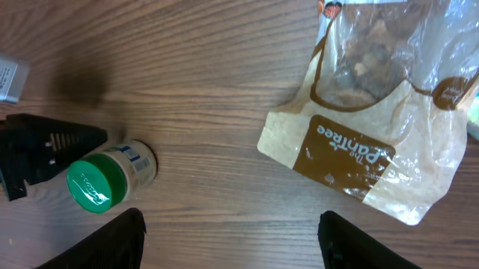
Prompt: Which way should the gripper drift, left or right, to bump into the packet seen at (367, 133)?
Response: right

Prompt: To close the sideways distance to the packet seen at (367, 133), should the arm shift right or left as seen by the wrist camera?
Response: right

